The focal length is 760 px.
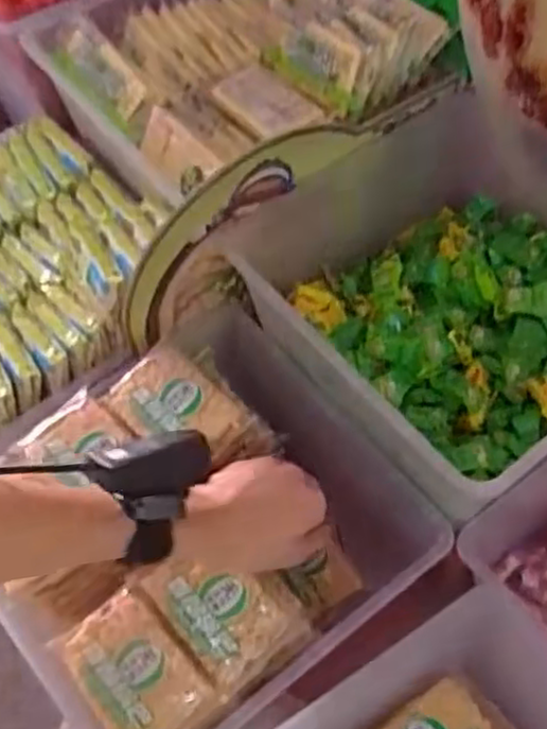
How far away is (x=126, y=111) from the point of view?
74.0 centimetres

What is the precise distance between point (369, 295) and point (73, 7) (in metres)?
0.399

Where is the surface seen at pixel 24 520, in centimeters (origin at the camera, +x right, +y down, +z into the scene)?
(-13.6, 8.7, 42.3)

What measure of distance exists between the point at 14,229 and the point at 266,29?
0.309 m

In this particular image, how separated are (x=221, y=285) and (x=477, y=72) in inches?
11.88

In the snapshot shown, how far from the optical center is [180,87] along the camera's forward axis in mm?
771

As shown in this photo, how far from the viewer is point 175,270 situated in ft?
2.082

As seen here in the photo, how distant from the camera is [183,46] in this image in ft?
2.578

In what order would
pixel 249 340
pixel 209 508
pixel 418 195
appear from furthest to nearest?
pixel 418 195 > pixel 249 340 > pixel 209 508

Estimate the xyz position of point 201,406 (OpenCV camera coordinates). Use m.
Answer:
(-0.055, 0.036, 0.606)

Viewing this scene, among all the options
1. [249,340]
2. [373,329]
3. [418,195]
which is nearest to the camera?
[373,329]

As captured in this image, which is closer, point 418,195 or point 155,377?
point 155,377

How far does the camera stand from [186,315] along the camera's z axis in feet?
2.265

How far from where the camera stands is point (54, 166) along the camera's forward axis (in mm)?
795

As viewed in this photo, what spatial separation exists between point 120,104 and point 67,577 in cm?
42.4

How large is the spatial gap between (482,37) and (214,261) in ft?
1.016

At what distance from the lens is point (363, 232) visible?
2.567 ft

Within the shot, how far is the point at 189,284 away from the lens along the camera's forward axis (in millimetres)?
659

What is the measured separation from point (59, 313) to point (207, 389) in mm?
171

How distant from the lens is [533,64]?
662mm

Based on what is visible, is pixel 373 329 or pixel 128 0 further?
pixel 128 0

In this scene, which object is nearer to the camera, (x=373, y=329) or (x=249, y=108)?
(x=373, y=329)

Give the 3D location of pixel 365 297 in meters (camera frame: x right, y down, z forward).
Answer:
(0.082, -0.057, 0.686)
